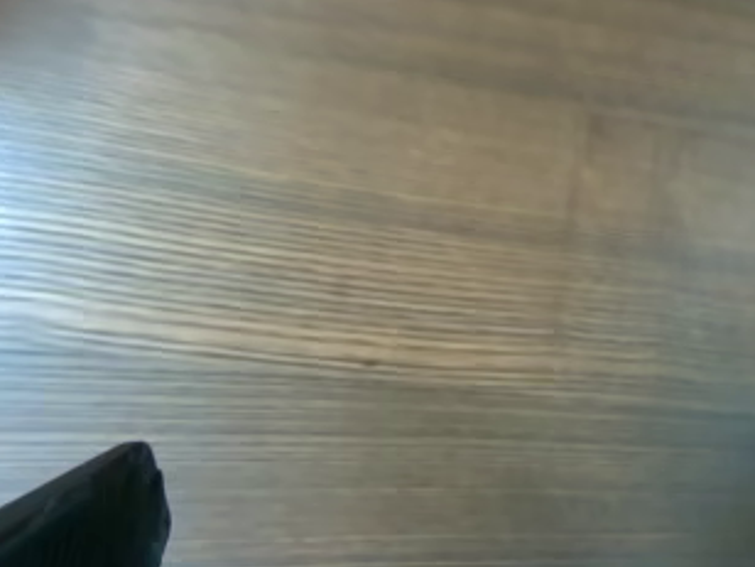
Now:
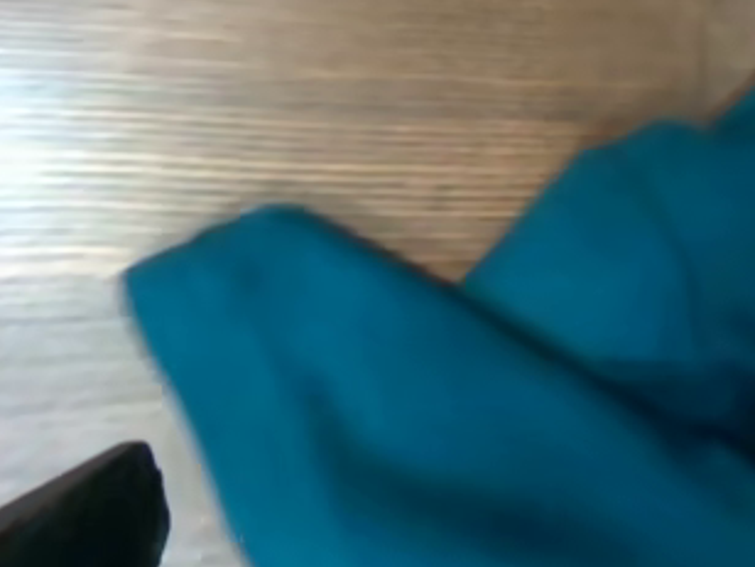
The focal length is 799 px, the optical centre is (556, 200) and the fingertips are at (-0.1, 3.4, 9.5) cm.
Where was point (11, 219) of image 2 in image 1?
out of view
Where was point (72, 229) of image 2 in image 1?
[25, 276]
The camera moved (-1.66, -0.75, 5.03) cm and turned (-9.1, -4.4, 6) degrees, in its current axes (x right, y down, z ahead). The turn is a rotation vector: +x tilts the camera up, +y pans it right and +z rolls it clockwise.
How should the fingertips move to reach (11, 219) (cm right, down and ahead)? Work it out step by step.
Same point in image 1: out of view, so can't triangulate
Estimated depth ≈ 19.1 cm
Right of the camera ≈ -13.2 cm
Down from the camera ≈ 0.5 cm
From the fingertips = (right, down, depth) - fingertips = (-13.2, 0.5, 19.1) - (-0.1, 3.4, 9.5) = (-13.1, -2.9, 9.6) cm
If I closed now, would that point be between the fingertips? no
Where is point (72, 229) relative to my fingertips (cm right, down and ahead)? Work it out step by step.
Same point in image 1: (25, 276)
Lens distortion: small
Corrected for the turn = (25, 276) rotated by (9.1, 4.4, -6) degrees = (116, 198)
Parallax in x = 116 - 72 = 44 px
Pixels from centre = 116 - 556 = -440 px
Depth = (focal length × move right - pixels from centre × move ahead) / parallax = (799 × (-1.66) - (-440) × 5.03) / 44 = (-1326.34 - (-2213.2)) / 44 = 886.86 / 44 = 20.2 cm
Right of the camera = (x - centre x) × depth / focal length = (72 - 556) × 20.2 / 799 = -12.2 cm
Down from the camera = (y - centre y) × depth / focal length = (229 - 200) × 20.2 / 799 = 0.7 cm
From the fingertips = (right, down, depth) - fingertips = (-12.2, 0.7, 20.2) - (-0.1, 3.4, 9.5) = (-12.1, -2.7, 10.7) cm
If I closed now, would that point be between the fingertips? no
